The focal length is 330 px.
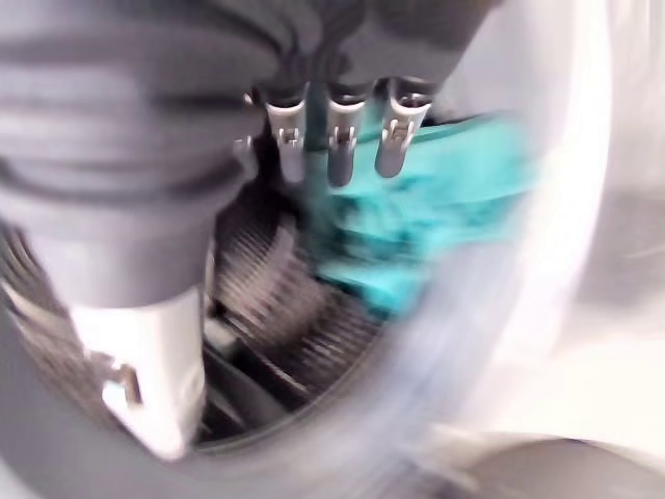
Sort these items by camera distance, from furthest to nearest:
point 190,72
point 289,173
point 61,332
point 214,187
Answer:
point 289,173, point 61,332, point 214,187, point 190,72

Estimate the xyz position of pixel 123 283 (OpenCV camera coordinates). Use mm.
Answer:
(-46, 4, 79)

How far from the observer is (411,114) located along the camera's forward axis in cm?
12.7

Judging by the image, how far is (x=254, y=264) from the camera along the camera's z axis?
18.2 cm

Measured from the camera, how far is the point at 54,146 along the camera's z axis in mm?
60

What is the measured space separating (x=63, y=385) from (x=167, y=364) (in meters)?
0.05

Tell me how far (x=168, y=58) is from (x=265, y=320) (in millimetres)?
147

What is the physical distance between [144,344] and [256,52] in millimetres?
81

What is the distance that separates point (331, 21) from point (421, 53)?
31 millimetres

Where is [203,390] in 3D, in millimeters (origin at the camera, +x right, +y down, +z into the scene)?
(-47, 52, 137)

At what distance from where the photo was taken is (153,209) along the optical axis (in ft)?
0.23

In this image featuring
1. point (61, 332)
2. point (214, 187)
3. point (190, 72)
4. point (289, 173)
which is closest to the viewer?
point (190, 72)

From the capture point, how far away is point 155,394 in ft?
0.35

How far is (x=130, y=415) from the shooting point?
0.360 ft

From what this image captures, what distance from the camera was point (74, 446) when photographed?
11.6 cm

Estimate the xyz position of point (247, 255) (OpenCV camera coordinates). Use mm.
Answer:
(-37, -6, 180)

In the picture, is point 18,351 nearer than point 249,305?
Yes

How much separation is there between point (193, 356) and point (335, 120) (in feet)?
0.34

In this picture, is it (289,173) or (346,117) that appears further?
(289,173)

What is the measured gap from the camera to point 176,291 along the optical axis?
0.289 feet

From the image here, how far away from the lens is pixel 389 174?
0.568 ft

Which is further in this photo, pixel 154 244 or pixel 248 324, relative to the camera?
pixel 248 324

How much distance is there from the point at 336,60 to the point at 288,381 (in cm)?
16.0
